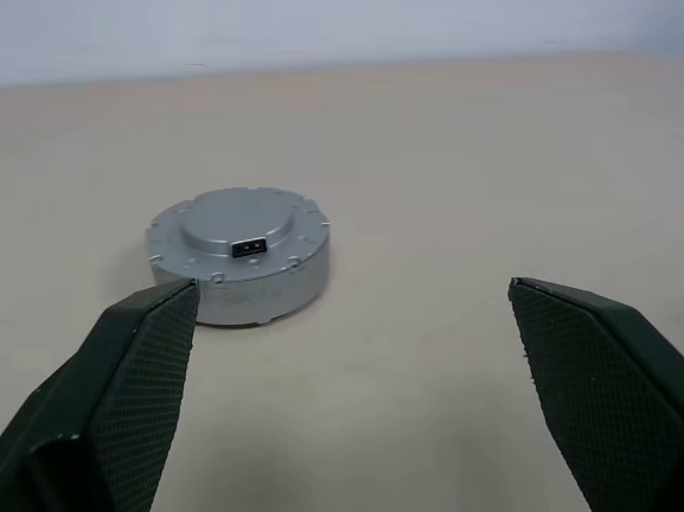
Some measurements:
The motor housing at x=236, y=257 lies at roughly 20.7 centimetres from the camera.
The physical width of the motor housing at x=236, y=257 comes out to 8.1 centimetres.
